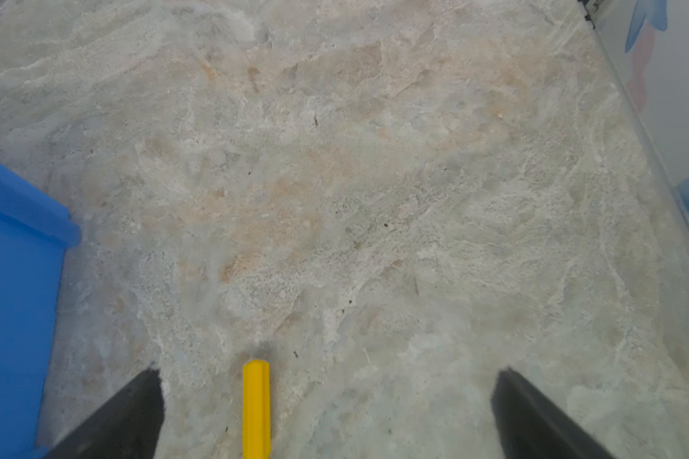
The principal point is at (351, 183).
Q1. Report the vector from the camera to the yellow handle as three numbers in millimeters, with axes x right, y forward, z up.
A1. (-47, 220, -138)

